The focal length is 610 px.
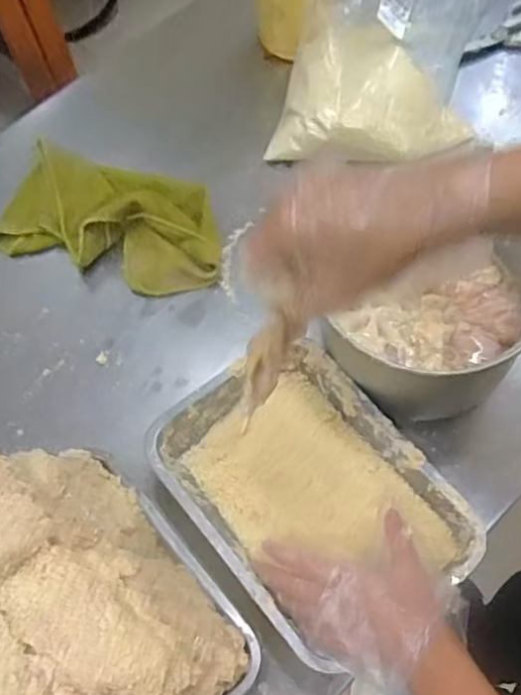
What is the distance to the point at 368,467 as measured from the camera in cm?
60.5

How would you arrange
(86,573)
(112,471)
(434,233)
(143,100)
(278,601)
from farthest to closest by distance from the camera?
(143,100), (112,471), (278,601), (86,573), (434,233)

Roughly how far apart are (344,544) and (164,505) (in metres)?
0.193

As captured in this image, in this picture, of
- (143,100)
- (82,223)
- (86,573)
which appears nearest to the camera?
(86,573)

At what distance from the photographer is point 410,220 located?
0.367m

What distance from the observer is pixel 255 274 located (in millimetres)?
422

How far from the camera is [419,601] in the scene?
0.451 metres

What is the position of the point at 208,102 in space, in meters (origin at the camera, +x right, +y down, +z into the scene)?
(-0.067, -0.324, 0.988)

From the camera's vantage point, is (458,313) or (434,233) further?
(458,313)

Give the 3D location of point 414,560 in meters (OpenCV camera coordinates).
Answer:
(0.129, 0.179, 0.478)

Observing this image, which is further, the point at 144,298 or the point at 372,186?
the point at 144,298

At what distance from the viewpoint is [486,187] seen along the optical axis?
0.360m

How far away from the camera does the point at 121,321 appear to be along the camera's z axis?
2.474 ft

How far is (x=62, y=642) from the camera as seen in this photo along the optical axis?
406 mm

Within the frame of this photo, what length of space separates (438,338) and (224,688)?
408mm

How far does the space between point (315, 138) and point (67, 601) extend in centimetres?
62.6

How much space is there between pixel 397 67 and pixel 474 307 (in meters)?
0.381

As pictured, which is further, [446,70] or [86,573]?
[446,70]

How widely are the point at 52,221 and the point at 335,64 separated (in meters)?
0.386

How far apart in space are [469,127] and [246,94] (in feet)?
1.064

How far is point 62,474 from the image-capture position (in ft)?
1.753

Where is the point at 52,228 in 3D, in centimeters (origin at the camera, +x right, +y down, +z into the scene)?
(-24.5, -12.6, 81.3)

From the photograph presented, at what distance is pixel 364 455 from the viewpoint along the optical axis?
0.613 metres
